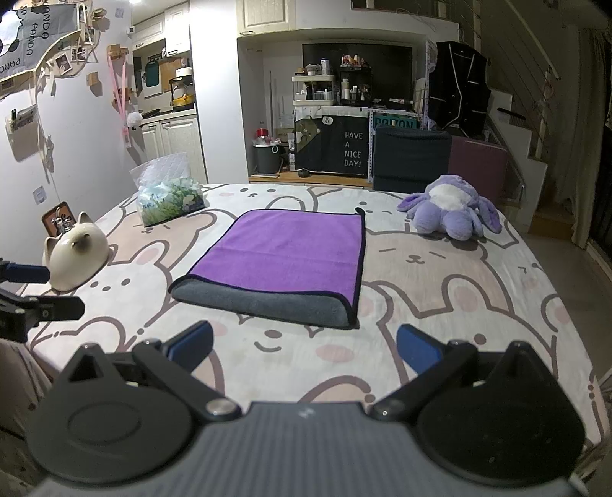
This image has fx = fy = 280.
Tell me the distance from the viewpoint to the surface at (254,43). (Unit: m) 1.95 m
How far off is the surface at (413,124) from whoever took this picture? (Unit: m) 1.90 m
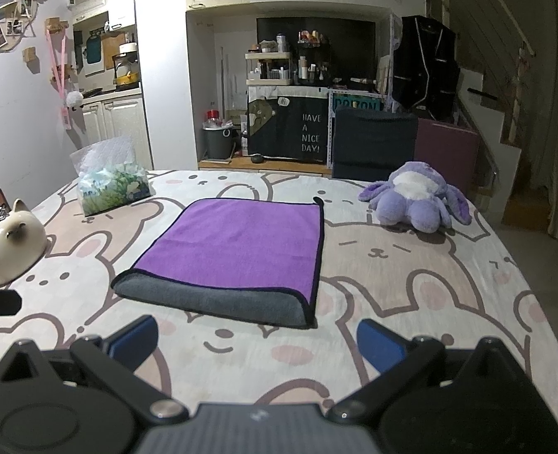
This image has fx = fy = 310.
Tell me the distance from the viewpoint to the surface at (425,321). (Unit: m) 0.38 m
How far off is the surface at (386,21) from whoever took this picture? (Unit: m) 1.77 m
